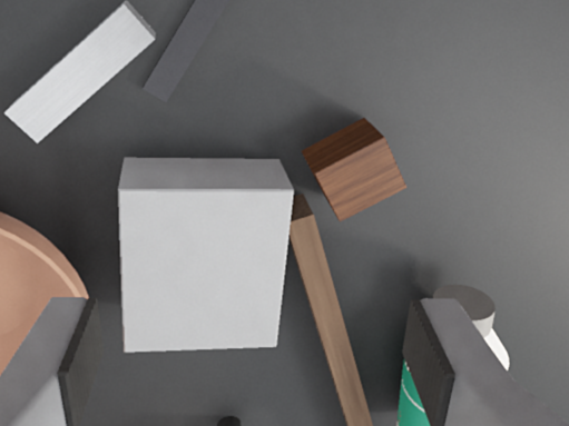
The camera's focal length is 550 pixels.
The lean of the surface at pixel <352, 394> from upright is 90 deg.
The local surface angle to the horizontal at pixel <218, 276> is 0 deg.
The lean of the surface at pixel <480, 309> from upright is 0 deg.
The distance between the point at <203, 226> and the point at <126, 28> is 8.8 cm.
